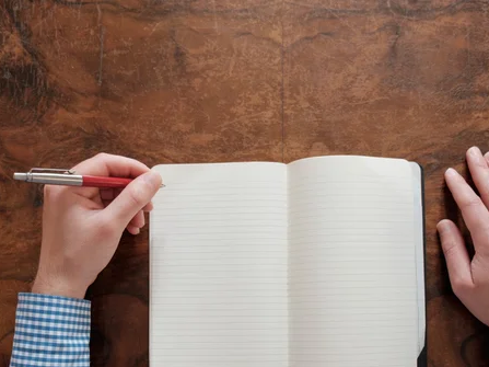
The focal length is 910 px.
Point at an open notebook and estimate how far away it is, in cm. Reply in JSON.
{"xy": [288, 274], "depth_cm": 84.8}
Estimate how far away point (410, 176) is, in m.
0.86
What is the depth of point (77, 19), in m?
0.88
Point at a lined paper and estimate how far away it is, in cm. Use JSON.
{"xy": [351, 271], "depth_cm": 82.5}
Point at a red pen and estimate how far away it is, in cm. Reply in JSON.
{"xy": [70, 179], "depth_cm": 78.7}
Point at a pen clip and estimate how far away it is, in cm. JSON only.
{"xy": [51, 171], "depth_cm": 83.8}
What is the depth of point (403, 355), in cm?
83.8
